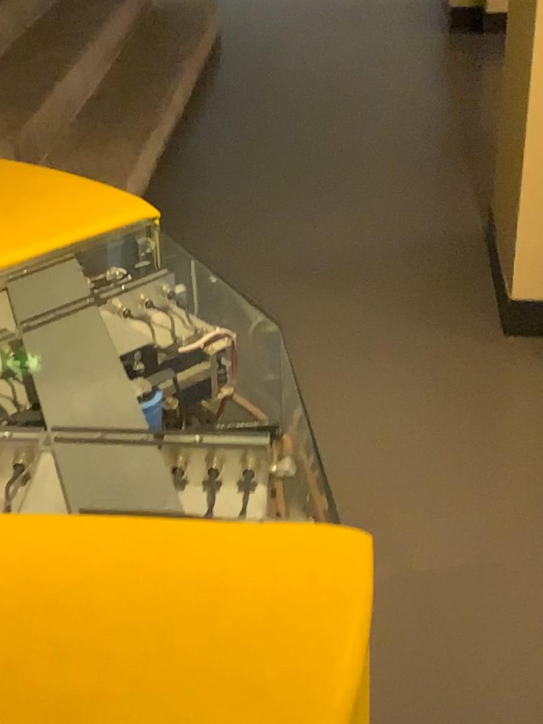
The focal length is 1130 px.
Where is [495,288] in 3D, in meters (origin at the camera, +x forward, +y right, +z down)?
(2.73, 0.53, -0.18)

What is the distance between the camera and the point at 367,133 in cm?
384

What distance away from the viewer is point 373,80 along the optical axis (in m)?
4.30

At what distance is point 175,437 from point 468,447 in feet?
3.01

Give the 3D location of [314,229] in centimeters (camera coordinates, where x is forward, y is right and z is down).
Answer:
(320, 12, -37)

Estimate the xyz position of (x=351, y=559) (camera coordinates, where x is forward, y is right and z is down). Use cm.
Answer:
(126, 9, 22)

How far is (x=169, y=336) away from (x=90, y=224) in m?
0.39

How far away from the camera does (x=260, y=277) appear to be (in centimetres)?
296

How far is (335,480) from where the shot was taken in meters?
2.23

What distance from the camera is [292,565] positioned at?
125 cm

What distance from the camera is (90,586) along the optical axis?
1227 mm

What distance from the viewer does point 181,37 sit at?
4547 mm

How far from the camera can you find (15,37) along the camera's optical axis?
3925 millimetres

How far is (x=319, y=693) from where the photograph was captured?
1107mm
